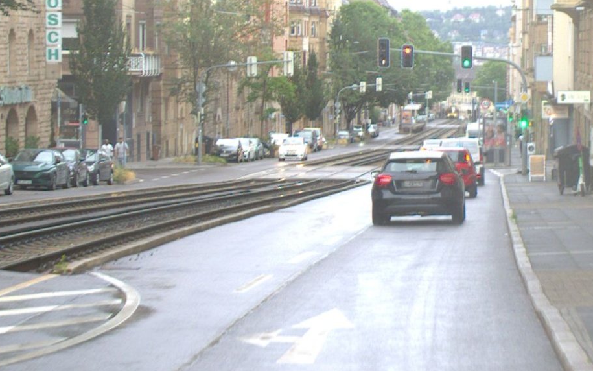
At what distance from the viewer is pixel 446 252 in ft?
91.8

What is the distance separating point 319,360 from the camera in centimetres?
1447

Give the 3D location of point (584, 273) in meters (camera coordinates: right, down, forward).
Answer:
(2.89, 0.88, 22.26)

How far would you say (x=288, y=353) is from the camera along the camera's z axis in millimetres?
15026

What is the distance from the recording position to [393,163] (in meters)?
44.9

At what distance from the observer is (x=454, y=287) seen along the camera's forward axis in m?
21.5

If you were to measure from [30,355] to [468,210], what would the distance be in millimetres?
28168

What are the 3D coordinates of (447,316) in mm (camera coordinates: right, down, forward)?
(1224, 1056, 18019)

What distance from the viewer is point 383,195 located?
42286 millimetres

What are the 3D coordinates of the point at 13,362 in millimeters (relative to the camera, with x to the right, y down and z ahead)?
(-1831, 1139, 14386)

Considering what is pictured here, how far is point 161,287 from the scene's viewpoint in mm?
21573

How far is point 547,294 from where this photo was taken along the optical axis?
2072 cm

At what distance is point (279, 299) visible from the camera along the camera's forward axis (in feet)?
65.1

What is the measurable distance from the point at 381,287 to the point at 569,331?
5371 millimetres
